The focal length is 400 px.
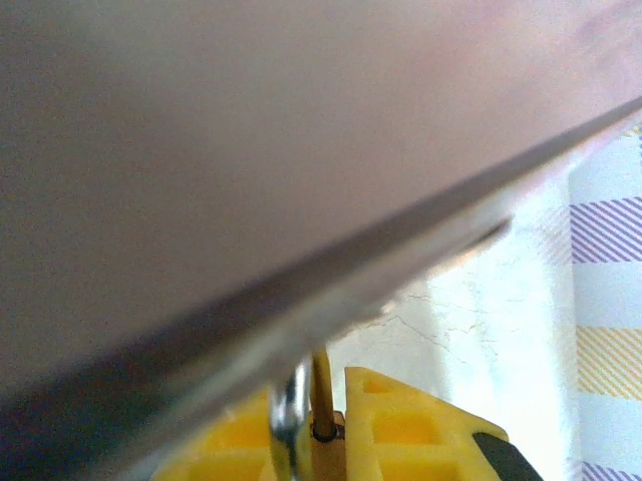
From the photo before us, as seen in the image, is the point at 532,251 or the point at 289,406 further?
the point at 532,251

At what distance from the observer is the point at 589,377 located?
52.5cm

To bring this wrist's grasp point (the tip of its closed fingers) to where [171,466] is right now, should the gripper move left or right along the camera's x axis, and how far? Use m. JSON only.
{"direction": "left", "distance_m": 0.022}

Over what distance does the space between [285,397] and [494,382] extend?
0.913 feet

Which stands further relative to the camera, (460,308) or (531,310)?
(531,310)

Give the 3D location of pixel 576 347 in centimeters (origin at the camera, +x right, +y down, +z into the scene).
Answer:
(32.6, 13.2, 48.7)

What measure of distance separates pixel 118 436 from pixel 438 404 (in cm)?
5.5

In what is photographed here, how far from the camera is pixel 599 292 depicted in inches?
21.05

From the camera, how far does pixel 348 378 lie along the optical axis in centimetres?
8.3

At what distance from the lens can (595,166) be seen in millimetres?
565

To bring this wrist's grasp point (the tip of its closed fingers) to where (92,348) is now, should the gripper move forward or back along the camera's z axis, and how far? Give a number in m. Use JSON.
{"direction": "back", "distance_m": 0.026}

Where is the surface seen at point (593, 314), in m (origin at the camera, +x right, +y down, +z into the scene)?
(0.381, 0.099, 0.534)

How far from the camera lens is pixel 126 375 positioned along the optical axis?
0.219 feet

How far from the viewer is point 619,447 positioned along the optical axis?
0.492m

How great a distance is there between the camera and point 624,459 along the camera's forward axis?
1.600 feet

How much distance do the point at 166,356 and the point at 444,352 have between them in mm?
217

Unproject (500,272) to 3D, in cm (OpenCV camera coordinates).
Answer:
(15.5, 2.5, 32.8)

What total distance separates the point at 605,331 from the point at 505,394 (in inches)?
12.38

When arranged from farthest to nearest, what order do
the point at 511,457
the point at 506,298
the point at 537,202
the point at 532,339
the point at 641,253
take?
1. the point at 641,253
2. the point at 537,202
3. the point at 532,339
4. the point at 506,298
5. the point at 511,457

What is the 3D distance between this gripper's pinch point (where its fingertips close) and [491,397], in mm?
256

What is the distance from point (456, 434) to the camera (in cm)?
6.3

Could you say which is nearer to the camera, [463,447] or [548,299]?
[463,447]

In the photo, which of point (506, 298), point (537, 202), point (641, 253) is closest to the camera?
point (506, 298)

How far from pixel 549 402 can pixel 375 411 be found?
0.416 metres

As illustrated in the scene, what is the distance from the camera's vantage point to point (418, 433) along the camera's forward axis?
0.072 meters

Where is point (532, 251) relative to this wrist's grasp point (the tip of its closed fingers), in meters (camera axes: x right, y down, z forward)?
(0.218, -0.026, 0.302)

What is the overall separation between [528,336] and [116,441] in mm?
386
